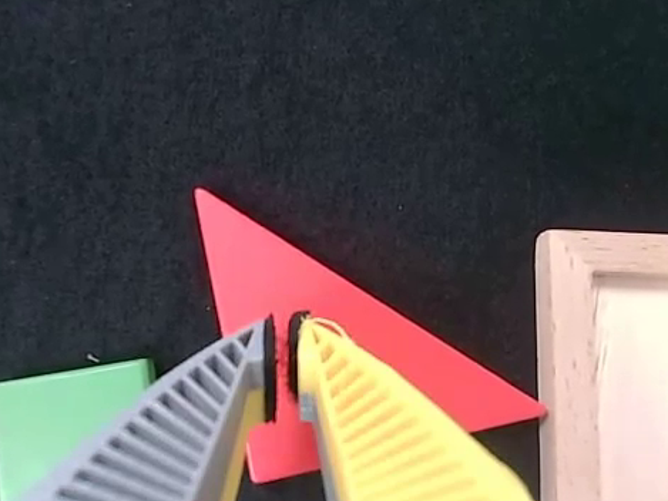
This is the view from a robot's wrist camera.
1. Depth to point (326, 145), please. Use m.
0.157
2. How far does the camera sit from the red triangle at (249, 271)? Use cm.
14.2
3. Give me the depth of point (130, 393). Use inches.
5.4
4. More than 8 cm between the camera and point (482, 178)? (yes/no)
yes
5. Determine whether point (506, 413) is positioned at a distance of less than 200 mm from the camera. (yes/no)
yes
